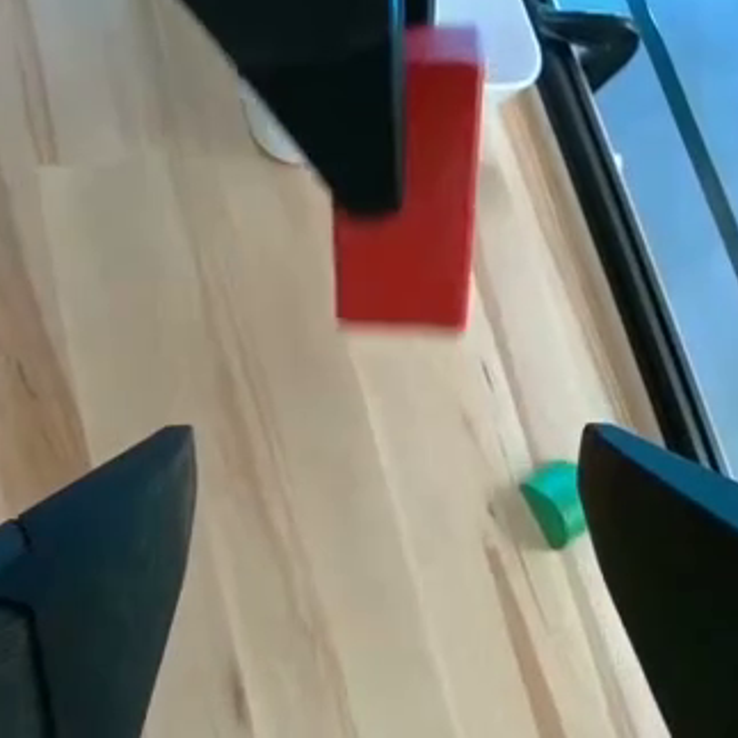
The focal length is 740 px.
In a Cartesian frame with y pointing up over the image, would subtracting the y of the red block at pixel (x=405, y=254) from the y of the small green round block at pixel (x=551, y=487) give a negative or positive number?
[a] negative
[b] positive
a

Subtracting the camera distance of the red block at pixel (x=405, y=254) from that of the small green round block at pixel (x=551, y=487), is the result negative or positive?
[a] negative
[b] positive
b

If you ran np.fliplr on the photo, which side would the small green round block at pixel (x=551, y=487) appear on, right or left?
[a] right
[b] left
b

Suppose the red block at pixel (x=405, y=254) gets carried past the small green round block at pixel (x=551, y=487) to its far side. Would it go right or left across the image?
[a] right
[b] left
a

